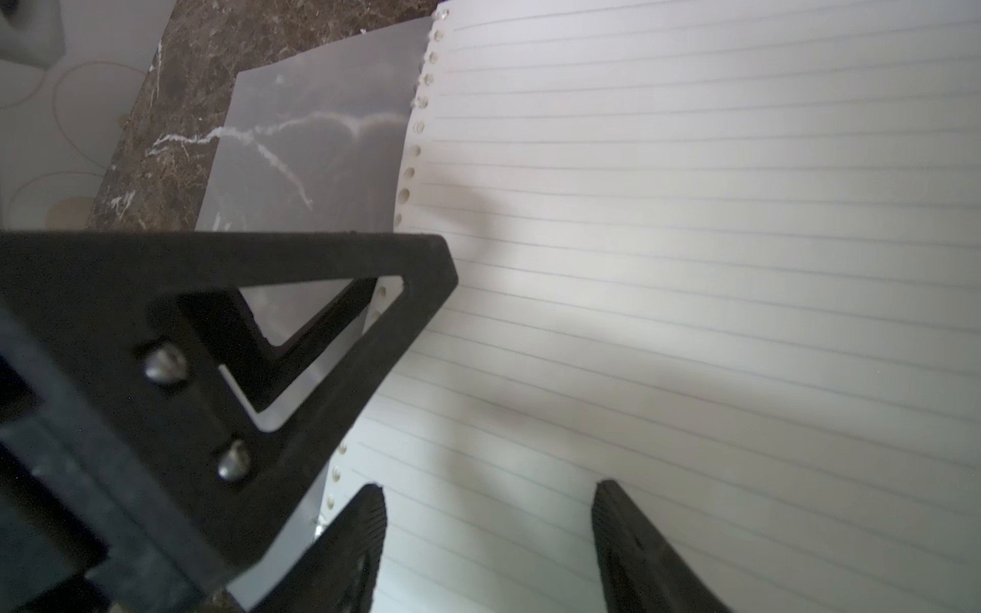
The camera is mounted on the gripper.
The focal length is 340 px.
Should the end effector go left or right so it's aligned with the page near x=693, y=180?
My answer: right.
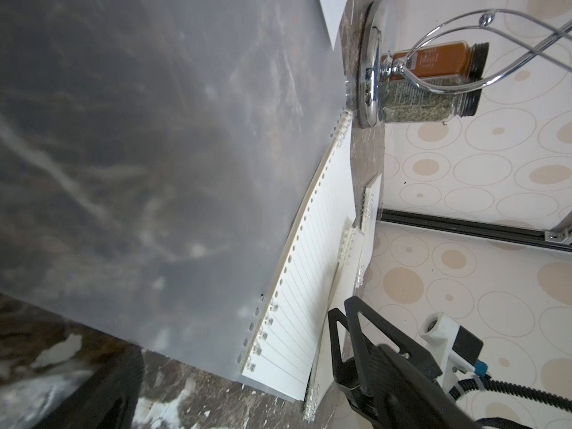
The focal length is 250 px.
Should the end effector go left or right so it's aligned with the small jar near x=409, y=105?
My answer: right.
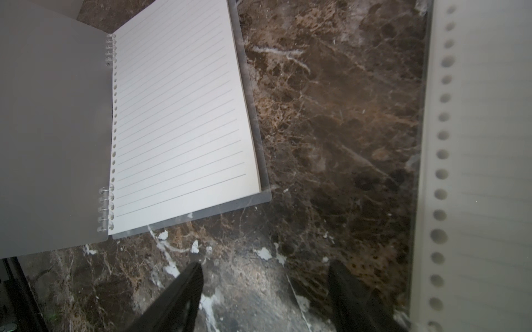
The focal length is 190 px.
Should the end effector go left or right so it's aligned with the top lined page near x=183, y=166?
My answer: left.
